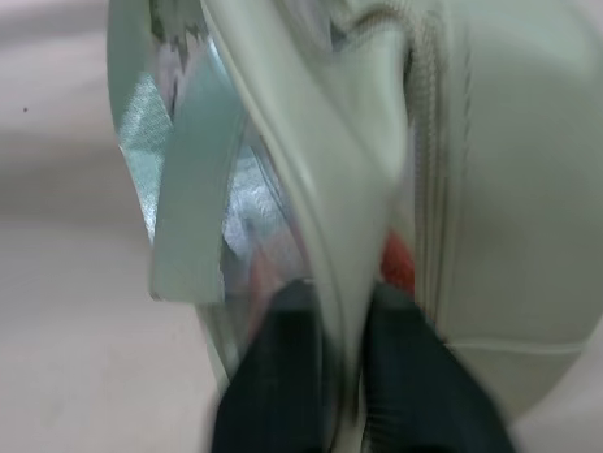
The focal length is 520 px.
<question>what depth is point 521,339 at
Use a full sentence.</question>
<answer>Point 521,339 appears at a camera distance of 11.2 centimeters.</answer>
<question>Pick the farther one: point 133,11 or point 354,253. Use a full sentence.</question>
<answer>Looking at point 133,11 and point 354,253, the one further back is point 133,11.</answer>
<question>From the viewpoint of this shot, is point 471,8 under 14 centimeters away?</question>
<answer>Yes</answer>
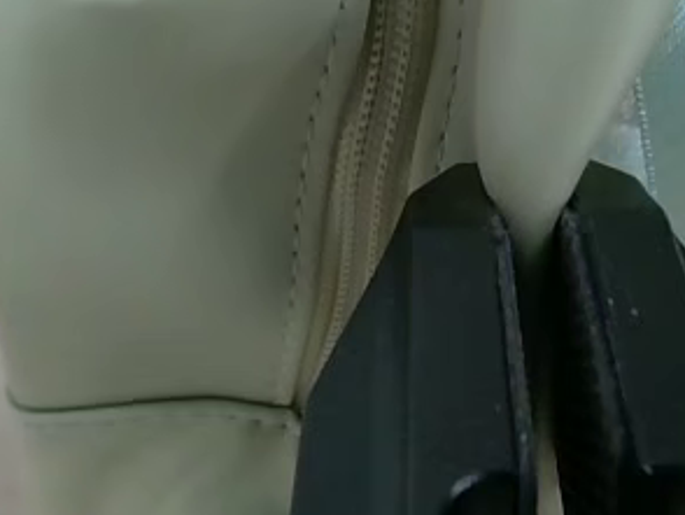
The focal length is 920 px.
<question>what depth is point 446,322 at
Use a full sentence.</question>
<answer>Point 446,322 appears at a camera distance of 6.7 centimeters.</answer>
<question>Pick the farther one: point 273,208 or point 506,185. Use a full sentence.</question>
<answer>Looking at point 273,208 and point 506,185, the one further back is point 273,208.</answer>
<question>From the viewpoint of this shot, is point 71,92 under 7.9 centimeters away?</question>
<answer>No</answer>
